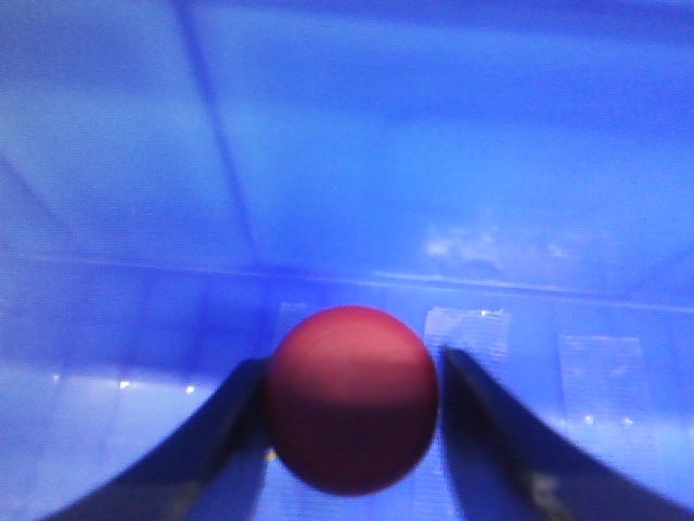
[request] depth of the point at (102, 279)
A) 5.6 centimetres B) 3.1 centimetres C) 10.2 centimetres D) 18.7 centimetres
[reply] D
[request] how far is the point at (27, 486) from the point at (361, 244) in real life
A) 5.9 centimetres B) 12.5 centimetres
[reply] B
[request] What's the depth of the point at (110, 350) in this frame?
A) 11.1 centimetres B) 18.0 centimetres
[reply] B
